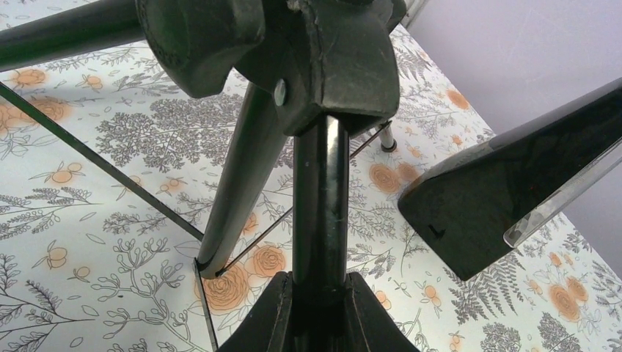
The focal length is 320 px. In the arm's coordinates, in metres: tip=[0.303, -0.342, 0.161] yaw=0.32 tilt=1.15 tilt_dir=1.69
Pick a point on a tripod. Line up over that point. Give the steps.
Tripod: at (309, 49)
Where the gripper would land: (318, 289)
Gap right in the image ≈ -0.027 m
Gap up in the image ≈ 0.024 m
Image right, in the arm's axes = (cos(yaw), sin(yaw)) = (cos(0.32), sin(0.32)) = (0.949, 0.315)
Image up, in the arm's axes = (-sin(yaw), cos(yaw)) = (-0.315, 0.949)
Move = gap right · image right + gap up · image up = -0.027 · (0.949, 0.315) + 0.024 · (-0.315, 0.949) = (-0.033, 0.014) m
Goal = tip + move = (0.303, -0.342) + (-0.033, 0.014) = (0.270, -0.328) m
Distance to move = √((-0.033)² + 0.014²) = 0.036 m
Already lined up (within 0.02 m)? 0.036 ≥ 0.02, so no
